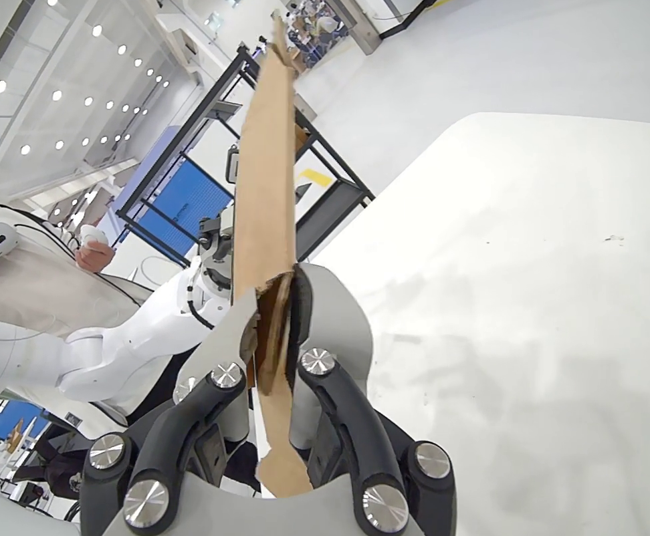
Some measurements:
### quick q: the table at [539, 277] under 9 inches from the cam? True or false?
false

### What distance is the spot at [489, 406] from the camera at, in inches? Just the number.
11.0

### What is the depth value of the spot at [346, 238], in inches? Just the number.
24.5

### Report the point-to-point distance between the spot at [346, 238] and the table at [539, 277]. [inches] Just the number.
13.8

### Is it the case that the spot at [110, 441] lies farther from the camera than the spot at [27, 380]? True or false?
false

